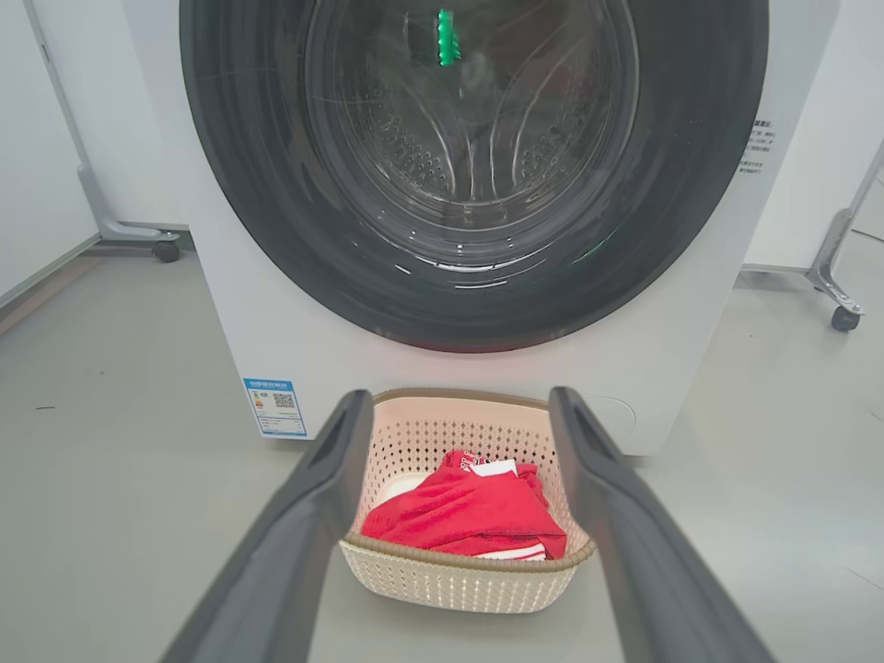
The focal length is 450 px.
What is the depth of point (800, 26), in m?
0.345
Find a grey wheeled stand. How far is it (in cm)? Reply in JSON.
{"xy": [116, 231], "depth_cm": 107.6}
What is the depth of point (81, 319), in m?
0.871
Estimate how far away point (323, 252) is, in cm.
45.8
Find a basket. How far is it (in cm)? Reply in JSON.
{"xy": [431, 420], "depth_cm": 57.4}
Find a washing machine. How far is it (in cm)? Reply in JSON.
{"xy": [476, 168], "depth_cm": 45.5}
